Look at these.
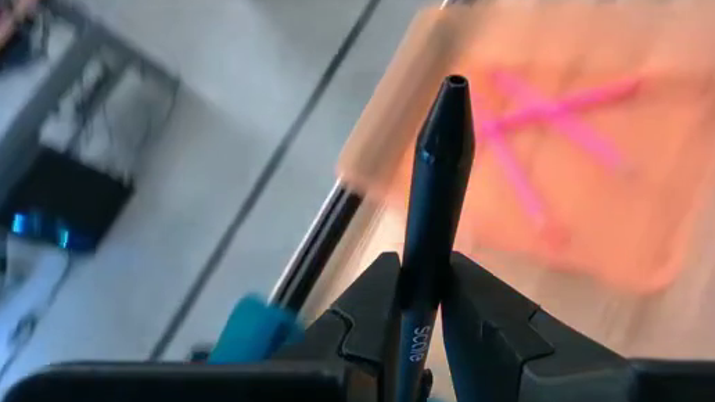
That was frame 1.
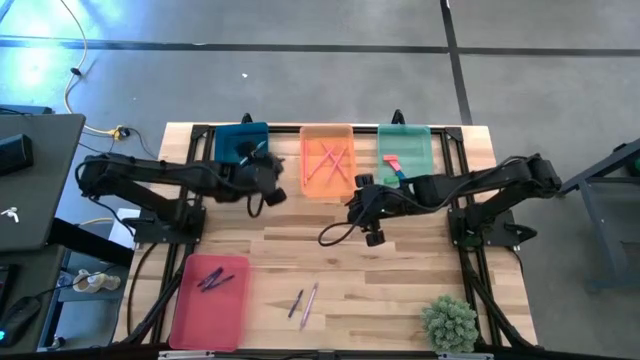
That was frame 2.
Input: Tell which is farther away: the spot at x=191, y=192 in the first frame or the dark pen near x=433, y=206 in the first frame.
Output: The spot at x=191, y=192 in the first frame sits farther back.
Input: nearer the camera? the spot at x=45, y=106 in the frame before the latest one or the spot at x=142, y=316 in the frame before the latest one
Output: The spot at x=142, y=316 in the frame before the latest one is in front.
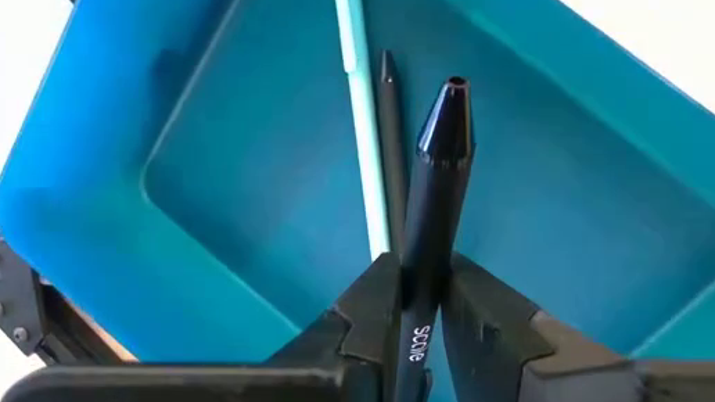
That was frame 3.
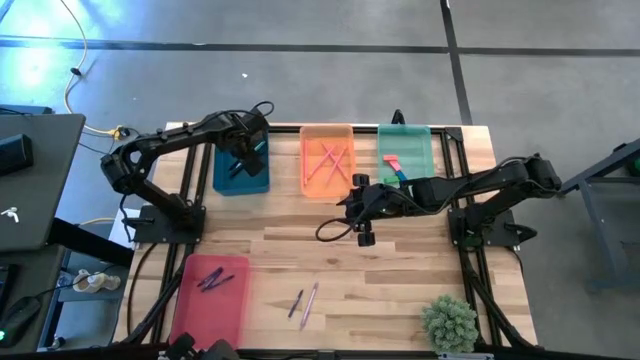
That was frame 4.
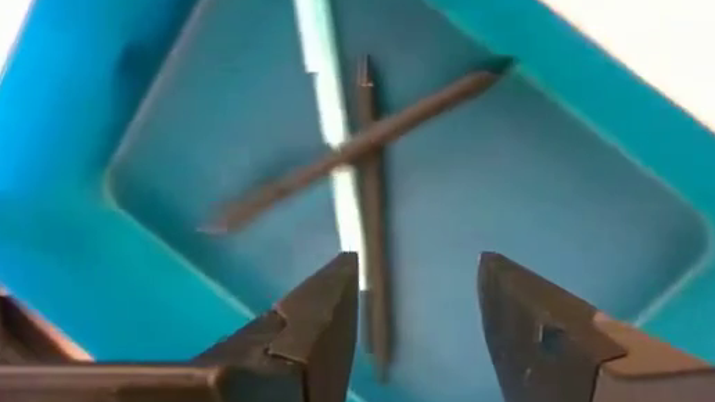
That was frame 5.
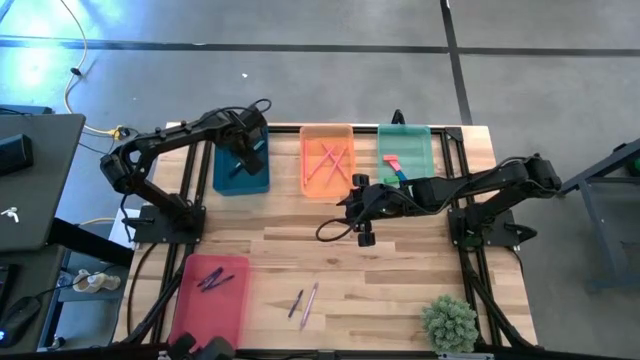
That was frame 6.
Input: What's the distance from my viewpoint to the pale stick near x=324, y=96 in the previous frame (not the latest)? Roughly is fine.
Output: It's 0.2 metres away.
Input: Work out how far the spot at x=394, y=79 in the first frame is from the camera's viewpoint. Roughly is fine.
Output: Somewhere near 0.4 metres.
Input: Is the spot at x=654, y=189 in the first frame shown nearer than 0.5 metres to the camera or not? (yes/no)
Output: yes
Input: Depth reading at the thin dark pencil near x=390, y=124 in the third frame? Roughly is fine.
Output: Its depth is about 0.2 metres.
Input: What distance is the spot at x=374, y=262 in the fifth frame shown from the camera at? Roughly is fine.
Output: About 0.2 metres from the camera.
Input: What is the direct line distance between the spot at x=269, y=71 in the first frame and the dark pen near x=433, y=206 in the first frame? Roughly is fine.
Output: roughly 2.5 metres
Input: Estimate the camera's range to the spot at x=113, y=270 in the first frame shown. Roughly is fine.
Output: 2.5 metres or so.
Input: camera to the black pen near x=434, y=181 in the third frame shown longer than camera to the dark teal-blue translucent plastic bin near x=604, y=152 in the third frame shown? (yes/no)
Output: no
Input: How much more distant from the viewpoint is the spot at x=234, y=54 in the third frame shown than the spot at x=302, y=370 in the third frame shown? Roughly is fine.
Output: It's 0.2 metres deeper.
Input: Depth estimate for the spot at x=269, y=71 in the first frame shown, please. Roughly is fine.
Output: I'd estimate 2.5 metres.
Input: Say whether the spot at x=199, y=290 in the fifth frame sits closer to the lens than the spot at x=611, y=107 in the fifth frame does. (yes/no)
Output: no
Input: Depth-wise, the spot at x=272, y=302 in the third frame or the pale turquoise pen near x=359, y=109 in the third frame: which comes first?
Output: The pale turquoise pen near x=359, y=109 in the third frame is closest.
